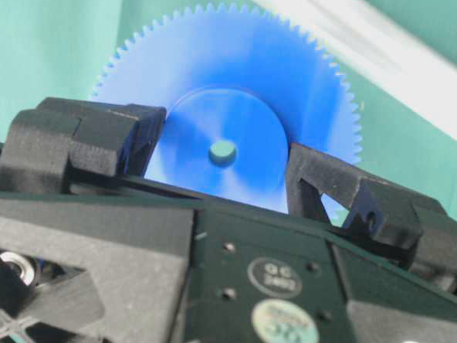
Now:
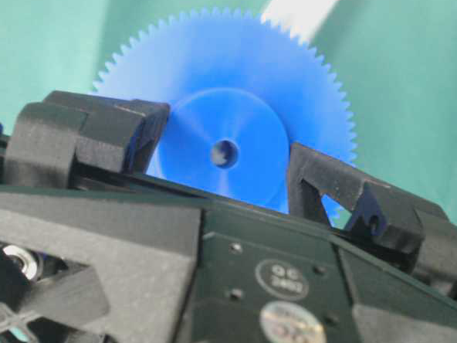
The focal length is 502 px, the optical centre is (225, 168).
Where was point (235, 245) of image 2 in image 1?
moved
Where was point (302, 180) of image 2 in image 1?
moved
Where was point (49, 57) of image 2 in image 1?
out of view
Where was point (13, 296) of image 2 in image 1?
on the gripper
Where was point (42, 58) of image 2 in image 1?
out of view
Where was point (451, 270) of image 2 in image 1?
moved
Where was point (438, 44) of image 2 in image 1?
out of view
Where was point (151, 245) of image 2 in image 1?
moved
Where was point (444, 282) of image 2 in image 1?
moved
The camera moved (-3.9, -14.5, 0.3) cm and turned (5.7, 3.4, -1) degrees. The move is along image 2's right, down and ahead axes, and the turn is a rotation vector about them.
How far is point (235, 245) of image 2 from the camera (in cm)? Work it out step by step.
Match in image 1: it moved, so can't triangulate
Depth ~ 9.1 cm
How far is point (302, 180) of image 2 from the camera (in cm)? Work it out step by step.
Match in image 1: it moved, so can't triangulate
Depth ~ 17.1 cm
